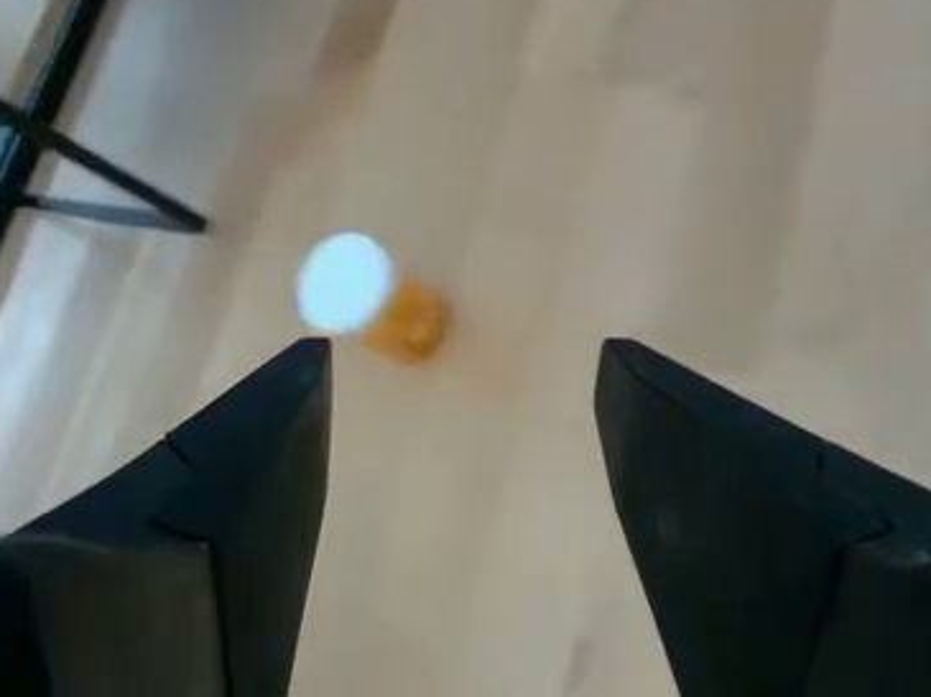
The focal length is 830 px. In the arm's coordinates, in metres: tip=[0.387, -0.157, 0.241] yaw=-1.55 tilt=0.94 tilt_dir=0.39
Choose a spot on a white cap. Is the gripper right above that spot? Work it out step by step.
White cap: at (348, 274)
Spot straight below the gripper: (714, 584)
Gap right in the image ≈ -0.120 m
Gap up in the image ≈ 0.126 m
Image right, in the arm's axes = (cos(yaw), sin(yaw)) = (cos(-1.55), sin(-1.55)) = (0.021, -1.000)
Image up, in the arm's axes = (-sin(yaw), cos(yaw)) = (1.000, 0.021)
Move = gap right × image right + gap up × image up = -0.120 × (0.021, -1.000) + 0.126 × (1.000, 0.021) = (0.123, 0.123) m
Goal = tip + move = (0.387, -0.157) + (0.123, 0.123) = (0.510, -0.034) m
Length of the move = √(0.123² + 0.123²) = 0.174 m
Lined up (within 0.02 m)? 0.174 ≥ 0.02, so no
